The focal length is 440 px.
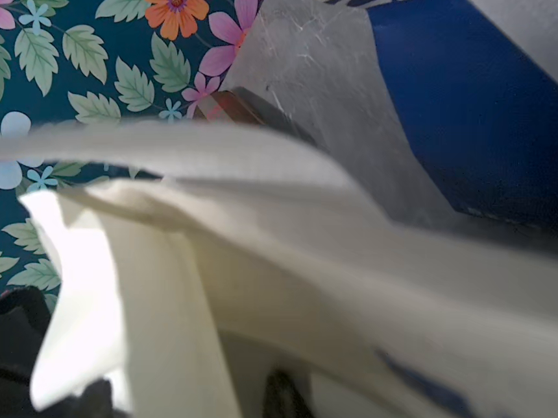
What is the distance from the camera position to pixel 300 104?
42.0 cm

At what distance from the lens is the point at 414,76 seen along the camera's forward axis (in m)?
0.196

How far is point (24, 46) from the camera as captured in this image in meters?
0.418

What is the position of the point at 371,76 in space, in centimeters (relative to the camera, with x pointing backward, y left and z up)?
(-38.0, -7.3, 10.4)

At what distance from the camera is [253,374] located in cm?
9.0

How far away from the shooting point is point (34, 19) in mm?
413

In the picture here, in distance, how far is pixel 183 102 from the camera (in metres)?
0.566

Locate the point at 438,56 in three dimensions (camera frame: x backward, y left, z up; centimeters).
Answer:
(-18.2, -5.9, 5.6)

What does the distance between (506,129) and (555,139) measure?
0.050ft

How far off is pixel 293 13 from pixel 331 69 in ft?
0.313

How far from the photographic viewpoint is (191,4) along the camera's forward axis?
0.519 m

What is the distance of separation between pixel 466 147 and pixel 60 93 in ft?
1.405

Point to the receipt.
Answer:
(166,343)

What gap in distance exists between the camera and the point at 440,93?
0.195 meters

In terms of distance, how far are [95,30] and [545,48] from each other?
1.508 ft
